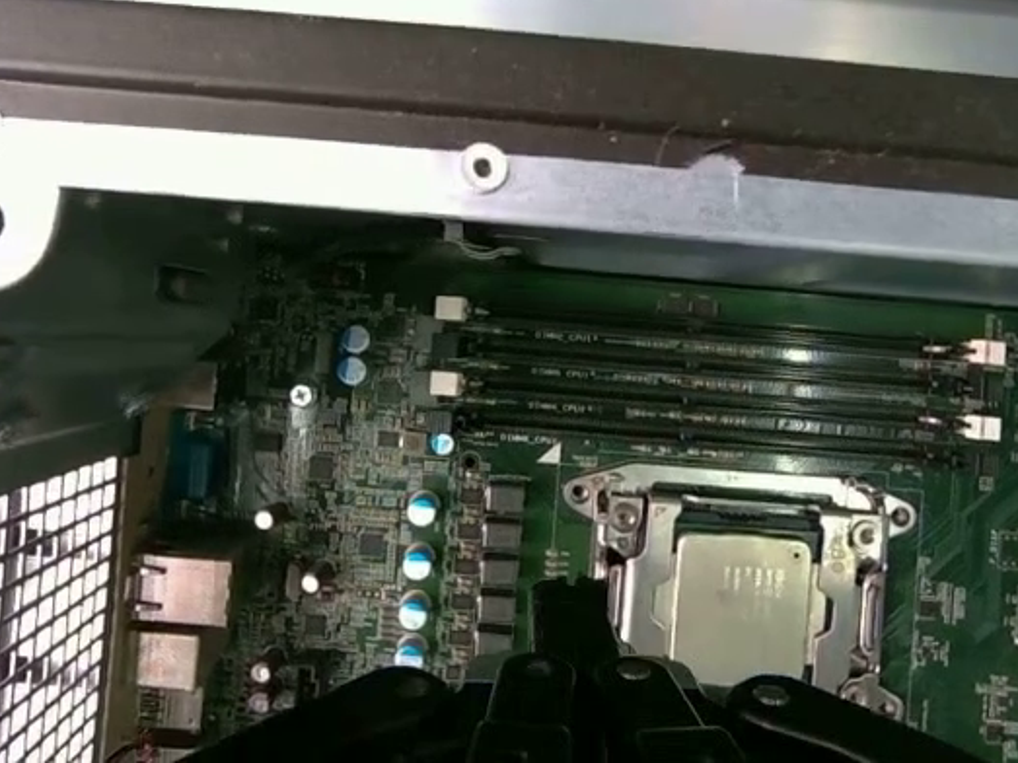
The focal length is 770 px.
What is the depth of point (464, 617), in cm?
22.1
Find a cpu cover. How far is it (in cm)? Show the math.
Position in the image: (647, 579)
Opposite edges: (600, 555), (882, 596)
Size in the image = sqrt((882 - 600)^2 + (596 - 555)^2) = 285 px
Real size: about 8.0 cm
Depth = focal length * real size / size in the image = 770 * 8.0 / 285 = 21.6 cm
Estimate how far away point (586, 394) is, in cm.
22.3
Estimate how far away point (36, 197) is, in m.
0.076
